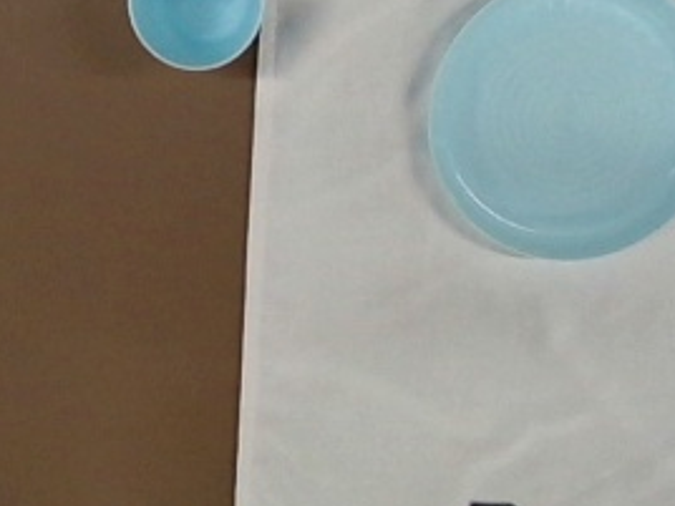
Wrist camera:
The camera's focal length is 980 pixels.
(1) How far is point (207,1) from me, looking through this camera in centimeters?
Solution: 58.6cm
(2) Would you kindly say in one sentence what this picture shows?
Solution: The picture shows a light blue plate on a white cloth, with a small blue bowl or cup by the cloth's edge and a brown surface to the left.
(3) Give me the range from the camera to the plate at pixel (575,112). [centimeters]
Solution: 63.9cm
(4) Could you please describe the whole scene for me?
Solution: A round light blue plate rests on a white cloth, partly cut off at the right of the view. A smaller blue bowl or cup with a pale rim is at the top left, near the edge of the cloth, and the surface on the left is plain brown. A small bit of something dark just shows at the bottom edge.
(5) Point (154,86) is how far from point (157,179) in centimeters?
Solution: 6.2cm
(6) Could you tell me how far apart point (207,1) and the plate at pixel (575,112) really are in centimeters?
Solution: 24.5cm
